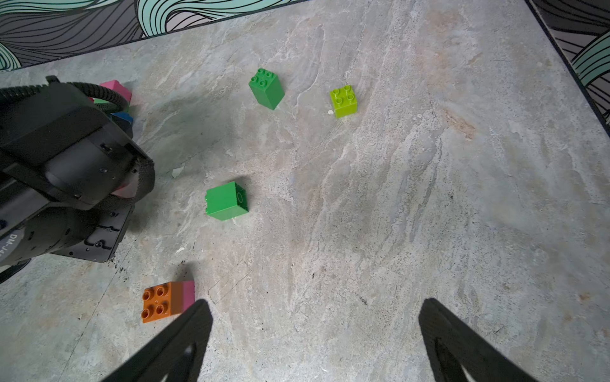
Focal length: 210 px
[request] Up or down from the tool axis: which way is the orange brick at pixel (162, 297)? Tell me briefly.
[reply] It's down in the gripper's frame.
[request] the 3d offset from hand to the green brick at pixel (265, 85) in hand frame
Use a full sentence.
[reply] It needs 6.8 centimetres to the left, 7.4 centimetres up and 27.6 centimetres forward.
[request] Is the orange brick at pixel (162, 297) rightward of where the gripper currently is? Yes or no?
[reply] No.
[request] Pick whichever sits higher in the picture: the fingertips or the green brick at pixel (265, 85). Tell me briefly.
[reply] In the picture, the green brick at pixel (265, 85) appears higher than the fingertips.
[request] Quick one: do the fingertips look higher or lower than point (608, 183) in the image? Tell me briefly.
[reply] The fingertips are lower in the image.
